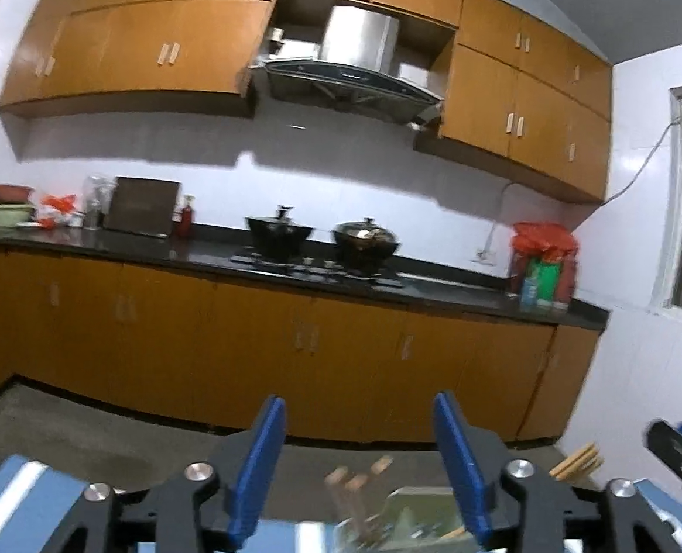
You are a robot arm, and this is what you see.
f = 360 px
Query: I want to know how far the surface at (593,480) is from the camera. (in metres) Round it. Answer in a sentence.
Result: The surface at (593,480) lies at roughly 1.4 m from the camera.
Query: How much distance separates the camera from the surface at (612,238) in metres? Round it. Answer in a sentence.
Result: The distance from the camera to the surface at (612,238) comes out to 1.6 m.
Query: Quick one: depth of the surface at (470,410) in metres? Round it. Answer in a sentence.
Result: In this image, the depth of the surface at (470,410) is roughly 1.6 m.
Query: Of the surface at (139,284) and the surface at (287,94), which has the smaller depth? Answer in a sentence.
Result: Between the surface at (139,284) and the surface at (287,94), the one more in the foreground is the surface at (139,284).
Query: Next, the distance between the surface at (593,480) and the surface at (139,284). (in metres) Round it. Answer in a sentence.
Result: The distance of the surface at (593,480) from the surface at (139,284) is about 2.4 m.
